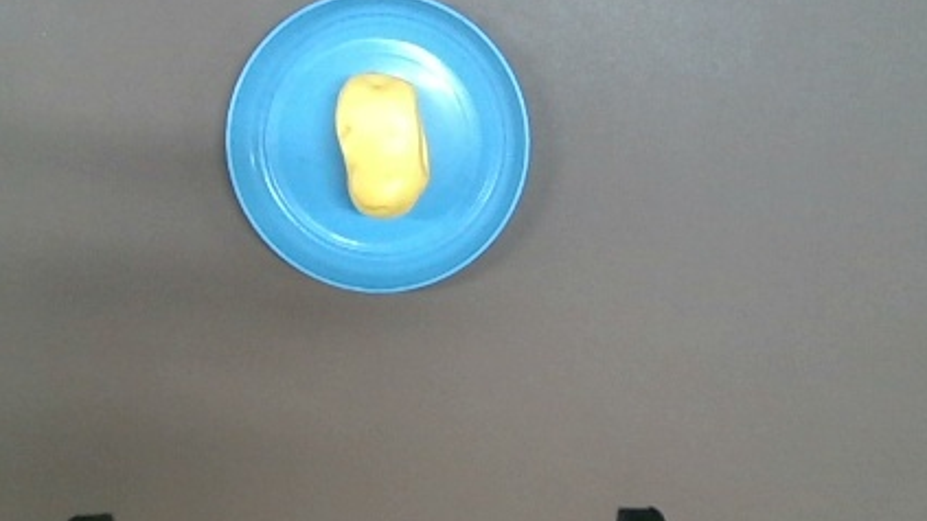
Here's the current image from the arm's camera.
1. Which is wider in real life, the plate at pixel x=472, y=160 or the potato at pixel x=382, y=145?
The plate
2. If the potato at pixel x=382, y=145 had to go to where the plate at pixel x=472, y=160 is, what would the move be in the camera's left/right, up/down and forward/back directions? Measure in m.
0.057m to the right, 0.006m down and 0.045m forward
